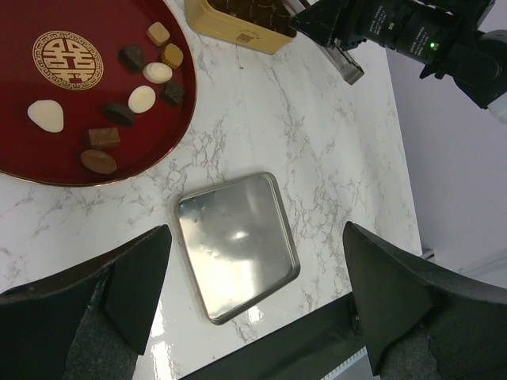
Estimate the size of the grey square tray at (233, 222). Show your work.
Real span ≈ 18.7 cm
Opposite edges: (222, 185), (256, 303)
Span in pixels = √((256 − 222)² + (303 − 185)²) = 123 px
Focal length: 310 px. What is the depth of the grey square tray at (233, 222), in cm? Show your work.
Depth = focal length × real span / span in pixels = 310 × 18.7 / 123 = 47.1 cm
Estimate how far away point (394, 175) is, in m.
0.782
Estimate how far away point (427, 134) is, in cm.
83.1
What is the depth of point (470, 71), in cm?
32.8
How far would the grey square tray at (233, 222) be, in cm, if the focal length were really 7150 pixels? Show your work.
Depth = focal length × real span / span in pixels = 7150 × 18.7 / 123 = 1087.0 cm
